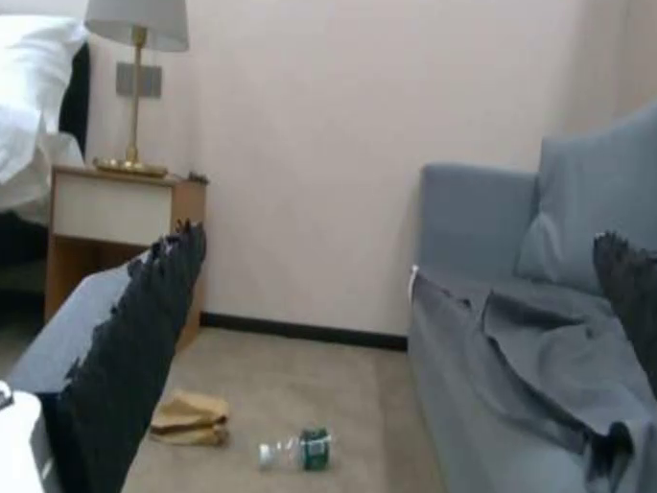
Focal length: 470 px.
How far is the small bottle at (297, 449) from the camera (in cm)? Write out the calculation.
True span ≈ 15.4 cm
Edge pixels: (259, 449), (330, 449)
Apparent span = 330 - 259 = 71 px
Distance = focal length · true span / apparent span = 470 · 15.4 / 71 = 101.9 cm
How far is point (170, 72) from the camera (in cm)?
182.5
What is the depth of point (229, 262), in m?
1.85
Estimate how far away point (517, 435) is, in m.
0.54
